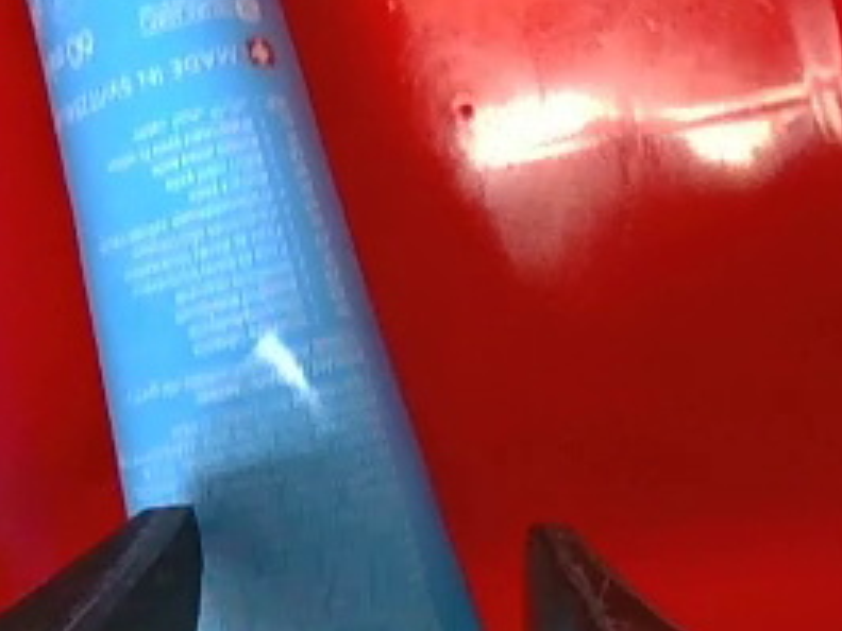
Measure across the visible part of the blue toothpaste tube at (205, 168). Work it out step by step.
True size ≈ 3.2 cm
Edges: (70, 200), (318, 143)
Size in the image = √((318 - 70)² + (200 - 143)²) = 254 px
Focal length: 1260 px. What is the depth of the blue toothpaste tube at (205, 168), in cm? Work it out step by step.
Distance = focal length × true size / size in the image = 1260 × 3.2 / 254 = 15.9 cm
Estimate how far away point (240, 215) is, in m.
0.15
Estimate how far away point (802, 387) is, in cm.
16.4
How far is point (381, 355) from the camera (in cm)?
15.2
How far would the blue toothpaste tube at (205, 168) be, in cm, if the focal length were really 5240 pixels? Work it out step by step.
Distance = focal length × true size / size in the image = 5240 × 3.2 / 254 = 66.0 cm
